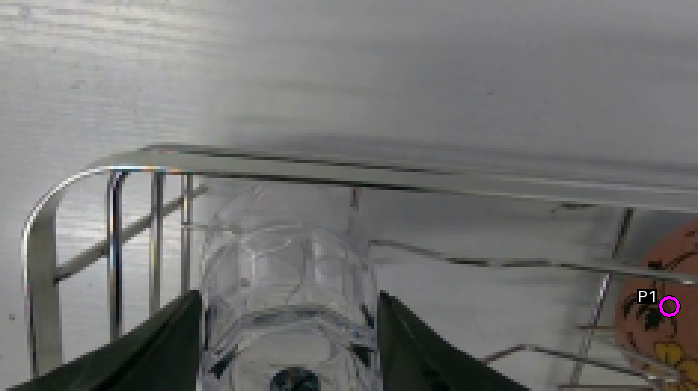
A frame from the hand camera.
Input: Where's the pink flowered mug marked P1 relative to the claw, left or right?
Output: Should be right.
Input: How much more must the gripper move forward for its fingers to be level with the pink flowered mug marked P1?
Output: About 19mm, forward only.
